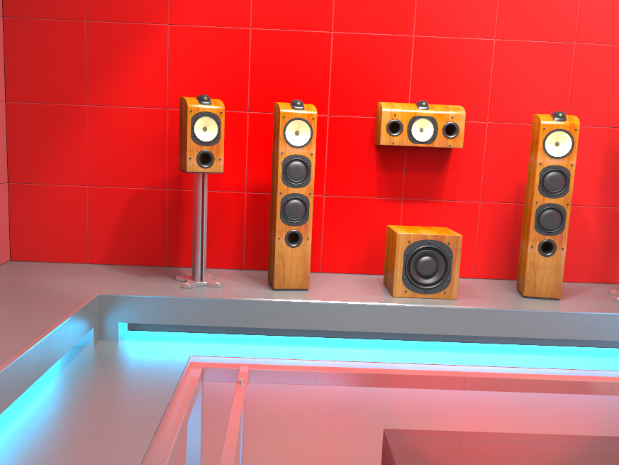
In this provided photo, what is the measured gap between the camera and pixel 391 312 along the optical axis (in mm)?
3313

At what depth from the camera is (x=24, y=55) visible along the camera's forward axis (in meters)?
3.83

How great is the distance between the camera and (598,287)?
4035 mm

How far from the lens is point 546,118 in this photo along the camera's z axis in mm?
3510

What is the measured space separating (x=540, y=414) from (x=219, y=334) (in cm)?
275

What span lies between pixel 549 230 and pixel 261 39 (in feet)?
6.66

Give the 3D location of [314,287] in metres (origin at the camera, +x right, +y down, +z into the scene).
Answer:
(0.03, 0.32, 3.63)

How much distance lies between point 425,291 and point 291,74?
5.10 feet

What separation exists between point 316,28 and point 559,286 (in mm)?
2084

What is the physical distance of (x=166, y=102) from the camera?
12.8 feet

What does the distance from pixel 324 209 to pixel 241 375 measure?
307 cm

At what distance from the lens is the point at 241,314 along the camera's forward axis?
3.29 m

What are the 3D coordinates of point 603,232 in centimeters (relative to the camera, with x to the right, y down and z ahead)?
(190, 0, 411)

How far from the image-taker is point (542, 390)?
98 cm

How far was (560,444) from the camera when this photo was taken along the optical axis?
0.80 m

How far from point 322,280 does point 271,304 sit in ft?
2.05

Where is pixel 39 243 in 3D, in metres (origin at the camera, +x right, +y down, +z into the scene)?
(-1.73, 0.07, 3.98)

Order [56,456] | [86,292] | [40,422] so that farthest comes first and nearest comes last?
[86,292] > [40,422] > [56,456]

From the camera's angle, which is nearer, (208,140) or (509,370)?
(509,370)

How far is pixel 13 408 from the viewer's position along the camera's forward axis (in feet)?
7.88

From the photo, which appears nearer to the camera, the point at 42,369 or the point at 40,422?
the point at 40,422

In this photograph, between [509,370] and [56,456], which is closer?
[509,370]

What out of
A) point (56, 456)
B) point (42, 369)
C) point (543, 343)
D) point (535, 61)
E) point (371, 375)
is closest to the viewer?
point (371, 375)
